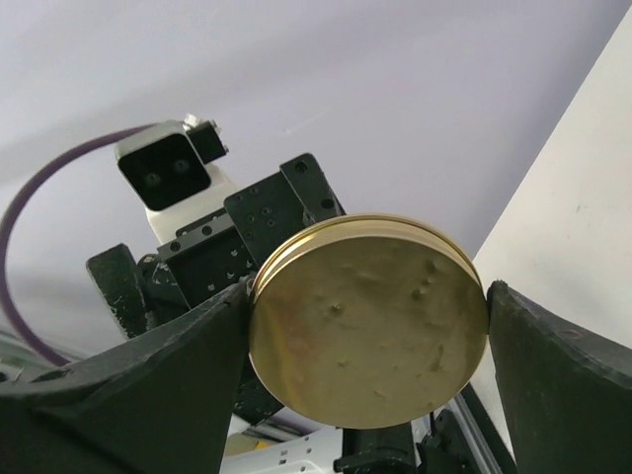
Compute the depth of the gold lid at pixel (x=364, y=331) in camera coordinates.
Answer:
Roughly 13.4 cm.
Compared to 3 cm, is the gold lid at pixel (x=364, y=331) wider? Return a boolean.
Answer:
True
